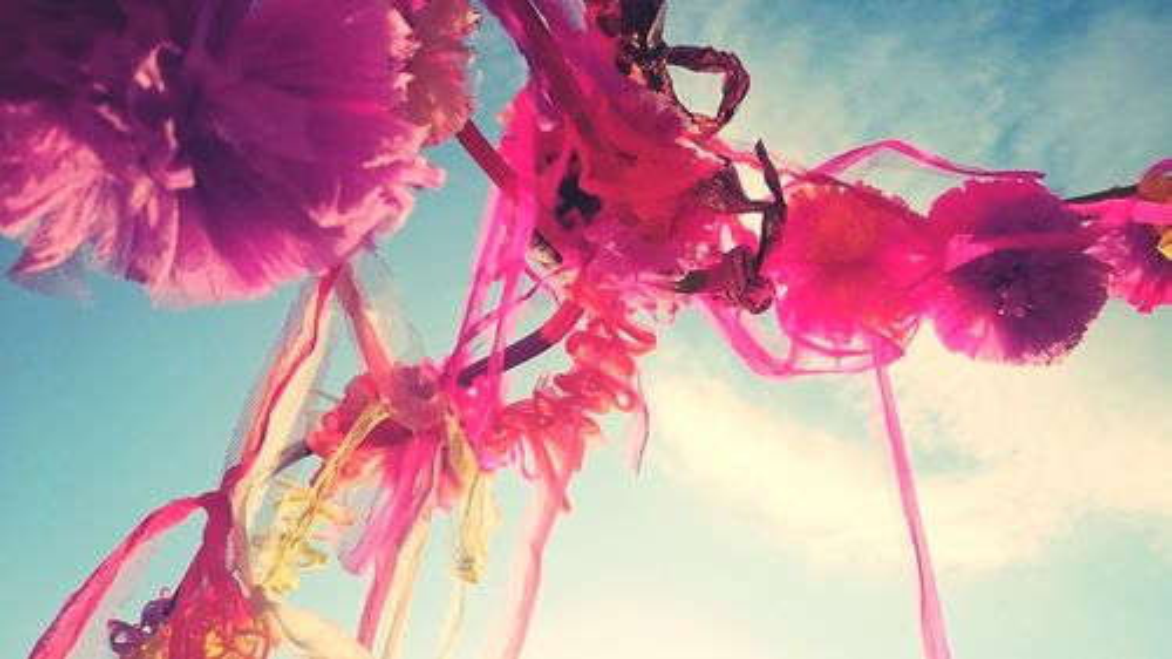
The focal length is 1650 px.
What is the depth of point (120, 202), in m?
0.618
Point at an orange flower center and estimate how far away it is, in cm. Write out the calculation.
Position in the image: (842, 231)
Edges: (814, 261), (868, 207)
Size in pixels = √((868 - 814)² + (261 - 207)²) = 76 px
Physical size ≈ 3.7 cm
Depth = focal length × physical size / size in pixels = 1650 × 3.7 / 76 = 80.3 cm
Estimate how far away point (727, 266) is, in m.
0.788
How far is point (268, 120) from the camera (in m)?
0.622
